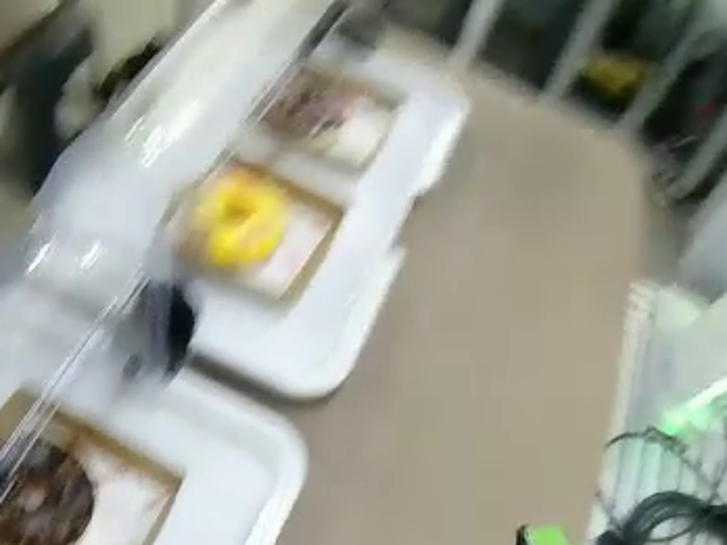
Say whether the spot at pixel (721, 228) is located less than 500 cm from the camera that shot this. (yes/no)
yes
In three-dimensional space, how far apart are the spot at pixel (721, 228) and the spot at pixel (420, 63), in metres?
Just about 1.763 m.
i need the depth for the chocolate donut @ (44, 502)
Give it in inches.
About 18.3 in.
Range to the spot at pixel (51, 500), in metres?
The depth is 0.467 m.
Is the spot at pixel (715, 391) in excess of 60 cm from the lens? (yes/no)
yes
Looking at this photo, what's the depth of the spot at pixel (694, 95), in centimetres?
The camera is 276.3 cm from the spot at pixel (694, 95).
